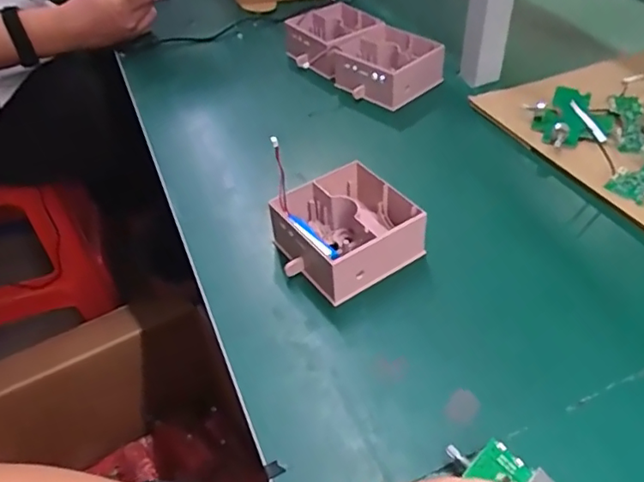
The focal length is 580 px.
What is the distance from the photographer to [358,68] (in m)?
0.71

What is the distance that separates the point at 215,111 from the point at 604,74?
1.620 ft

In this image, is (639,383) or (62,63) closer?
(639,383)

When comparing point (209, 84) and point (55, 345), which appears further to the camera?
point (55, 345)

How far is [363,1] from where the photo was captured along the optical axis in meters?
0.97

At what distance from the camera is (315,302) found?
0.49 m

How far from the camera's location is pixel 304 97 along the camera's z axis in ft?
2.45

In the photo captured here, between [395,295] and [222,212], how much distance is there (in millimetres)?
201

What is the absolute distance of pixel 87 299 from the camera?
1.31 meters

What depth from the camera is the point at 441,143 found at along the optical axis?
25.57 inches

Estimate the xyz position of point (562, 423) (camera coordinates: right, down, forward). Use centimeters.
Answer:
(16.7, 12.7, 39.6)

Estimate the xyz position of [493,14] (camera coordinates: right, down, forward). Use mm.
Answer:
(201, -266, 666)

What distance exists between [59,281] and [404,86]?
3.028 feet

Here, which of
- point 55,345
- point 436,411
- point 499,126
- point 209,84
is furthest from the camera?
point 55,345

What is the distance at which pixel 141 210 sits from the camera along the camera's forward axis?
4.912ft

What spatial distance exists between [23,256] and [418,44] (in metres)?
0.97

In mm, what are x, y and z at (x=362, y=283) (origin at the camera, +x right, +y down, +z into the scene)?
(34, 36, 490)

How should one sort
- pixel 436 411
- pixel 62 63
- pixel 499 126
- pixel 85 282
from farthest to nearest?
pixel 85 282
pixel 62 63
pixel 499 126
pixel 436 411

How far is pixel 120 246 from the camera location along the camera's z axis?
1589 mm

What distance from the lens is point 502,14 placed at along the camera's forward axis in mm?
671

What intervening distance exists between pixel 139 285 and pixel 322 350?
1308 millimetres

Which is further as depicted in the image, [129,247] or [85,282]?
[129,247]

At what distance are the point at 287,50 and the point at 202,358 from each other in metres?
0.54
